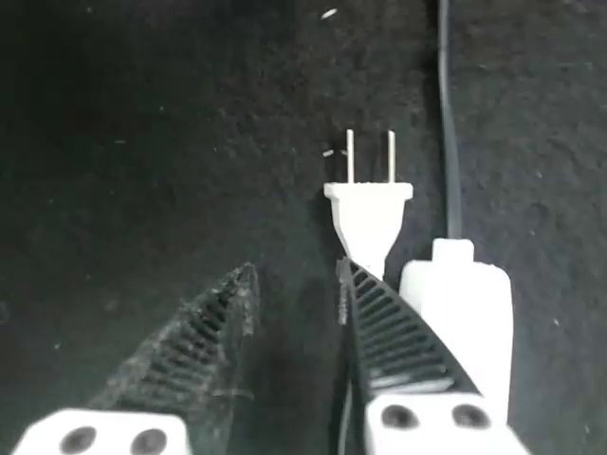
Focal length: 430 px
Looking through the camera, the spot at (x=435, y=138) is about 133 millimetres away.
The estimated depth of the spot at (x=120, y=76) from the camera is 115 millimetres.
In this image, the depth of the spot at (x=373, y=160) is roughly 130 millimetres.
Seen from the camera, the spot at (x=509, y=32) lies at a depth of 133 millimetres.
